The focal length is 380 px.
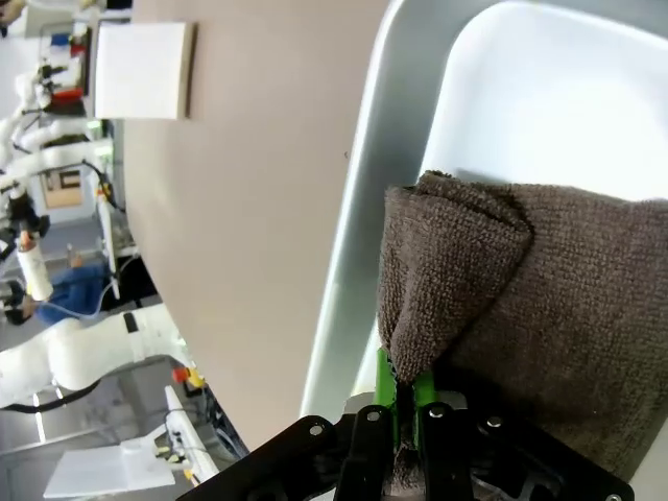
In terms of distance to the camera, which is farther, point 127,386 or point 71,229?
point 71,229

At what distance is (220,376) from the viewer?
429 millimetres

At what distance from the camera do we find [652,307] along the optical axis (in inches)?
2.96

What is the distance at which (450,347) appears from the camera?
123mm

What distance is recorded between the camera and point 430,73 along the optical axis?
0.131m

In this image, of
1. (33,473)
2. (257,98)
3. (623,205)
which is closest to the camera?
(623,205)

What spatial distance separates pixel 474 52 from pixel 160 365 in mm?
4135

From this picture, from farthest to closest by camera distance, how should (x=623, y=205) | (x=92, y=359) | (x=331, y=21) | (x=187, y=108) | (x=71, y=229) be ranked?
(x=71, y=229)
(x=92, y=359)
(x=187, y=108)
(x=331, y=21)
(x=623, y=205)

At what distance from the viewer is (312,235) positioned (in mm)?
221

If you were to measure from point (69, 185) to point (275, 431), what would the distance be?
115.73 inches

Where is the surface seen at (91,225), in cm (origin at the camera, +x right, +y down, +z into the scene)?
(-334.4, -50.8, 466.0)

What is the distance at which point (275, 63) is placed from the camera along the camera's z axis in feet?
0.721

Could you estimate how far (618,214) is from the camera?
8.3cm

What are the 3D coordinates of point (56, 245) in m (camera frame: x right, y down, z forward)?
(-3.808, -0.226, 4.409)

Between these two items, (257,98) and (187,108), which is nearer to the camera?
(257,98)

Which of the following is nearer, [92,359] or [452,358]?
[452,358]

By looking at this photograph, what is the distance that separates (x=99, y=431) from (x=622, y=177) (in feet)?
14.006

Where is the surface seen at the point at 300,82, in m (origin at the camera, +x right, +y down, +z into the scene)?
(-0.016, -0.103, 0.203)

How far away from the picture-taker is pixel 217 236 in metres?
0.344

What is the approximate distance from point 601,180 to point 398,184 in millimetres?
81

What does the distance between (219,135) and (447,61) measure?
22.5 cm

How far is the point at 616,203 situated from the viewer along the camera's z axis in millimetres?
85
